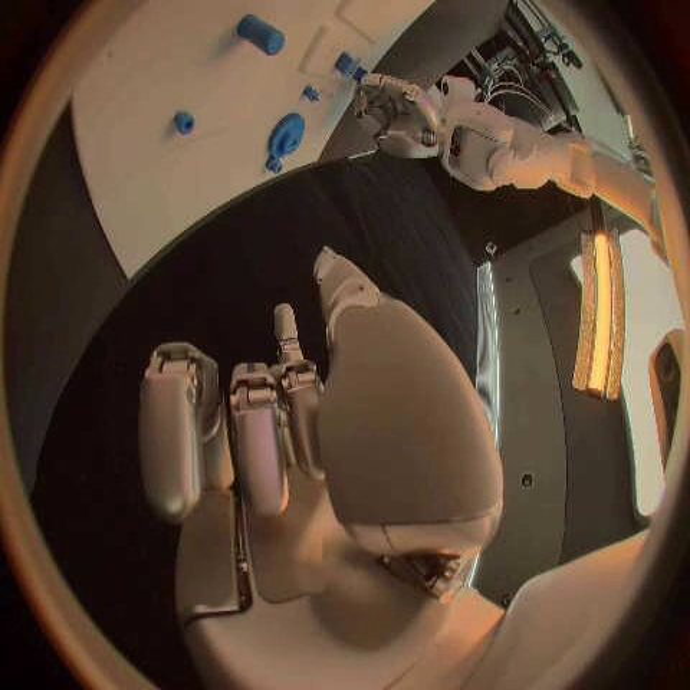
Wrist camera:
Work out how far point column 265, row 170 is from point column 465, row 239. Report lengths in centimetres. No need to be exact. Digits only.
268

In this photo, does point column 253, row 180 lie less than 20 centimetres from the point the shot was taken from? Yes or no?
No

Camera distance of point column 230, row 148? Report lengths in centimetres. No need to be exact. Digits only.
16

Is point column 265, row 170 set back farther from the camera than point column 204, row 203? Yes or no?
Yes

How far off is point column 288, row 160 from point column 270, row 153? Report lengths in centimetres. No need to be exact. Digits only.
7

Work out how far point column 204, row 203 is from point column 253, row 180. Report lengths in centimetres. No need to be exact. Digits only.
9

